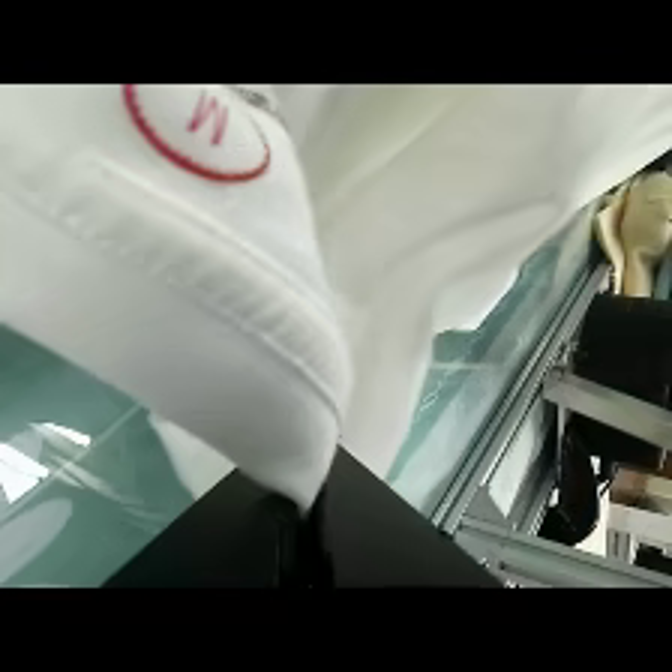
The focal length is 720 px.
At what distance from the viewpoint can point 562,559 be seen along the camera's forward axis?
385 millimetres

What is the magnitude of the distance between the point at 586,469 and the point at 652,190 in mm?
251

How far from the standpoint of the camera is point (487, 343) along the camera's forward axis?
436mm

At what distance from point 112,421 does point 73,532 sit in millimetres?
30

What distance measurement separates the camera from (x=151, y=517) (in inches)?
8.17

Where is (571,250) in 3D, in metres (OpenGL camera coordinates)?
(0.205, 0.077, -0.571)

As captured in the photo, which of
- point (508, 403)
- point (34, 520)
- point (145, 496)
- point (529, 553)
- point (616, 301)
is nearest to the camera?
point (34, 520)

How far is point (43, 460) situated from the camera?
0.563 feet

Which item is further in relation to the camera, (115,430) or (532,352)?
(532,352)

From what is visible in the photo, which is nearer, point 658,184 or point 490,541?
point 490,541

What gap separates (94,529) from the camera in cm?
18.9

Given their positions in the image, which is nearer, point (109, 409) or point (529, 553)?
point (109, 409)

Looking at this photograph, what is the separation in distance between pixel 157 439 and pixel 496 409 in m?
0.32

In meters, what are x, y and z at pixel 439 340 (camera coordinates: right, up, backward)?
(0.065, 0.004, -0.369)

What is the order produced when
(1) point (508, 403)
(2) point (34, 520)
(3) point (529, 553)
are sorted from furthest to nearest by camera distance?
(1) point (508, 403), (3) point (529, 553), (2) point (34, 520)

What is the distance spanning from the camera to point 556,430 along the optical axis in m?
0.61

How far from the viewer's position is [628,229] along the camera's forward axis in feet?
2.12

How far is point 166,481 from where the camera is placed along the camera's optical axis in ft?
0.69

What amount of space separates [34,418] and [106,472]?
29 mm

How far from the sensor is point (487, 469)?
1.508 feet

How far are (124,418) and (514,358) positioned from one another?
0.35 m

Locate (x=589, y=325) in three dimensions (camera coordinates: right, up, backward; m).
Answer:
(0.221, 0.018, -0.578)

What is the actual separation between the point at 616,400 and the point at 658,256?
0.612 feet
